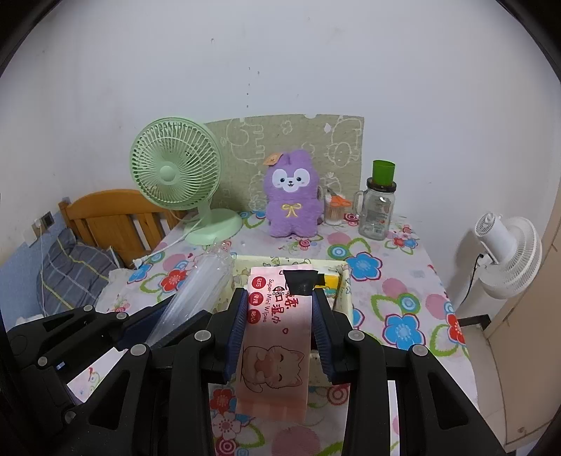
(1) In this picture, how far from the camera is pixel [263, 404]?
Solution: Close to 0.092m.
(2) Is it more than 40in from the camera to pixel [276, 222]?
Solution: nope
